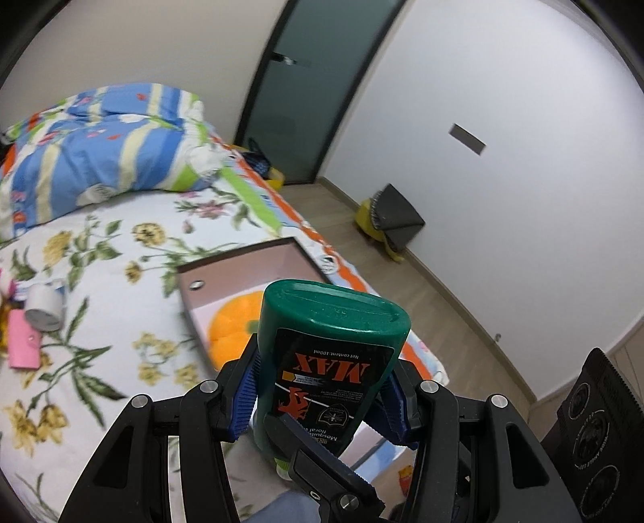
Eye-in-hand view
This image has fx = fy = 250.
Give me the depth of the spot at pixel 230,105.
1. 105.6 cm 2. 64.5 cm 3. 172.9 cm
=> 1
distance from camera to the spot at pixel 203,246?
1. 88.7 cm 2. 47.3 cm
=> 2
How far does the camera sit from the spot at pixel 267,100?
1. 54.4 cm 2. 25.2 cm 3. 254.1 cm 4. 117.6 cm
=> 4
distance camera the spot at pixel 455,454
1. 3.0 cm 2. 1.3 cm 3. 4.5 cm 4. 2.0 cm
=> 3
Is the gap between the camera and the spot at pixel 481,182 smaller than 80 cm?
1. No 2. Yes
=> 1
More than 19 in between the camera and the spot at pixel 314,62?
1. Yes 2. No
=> 1
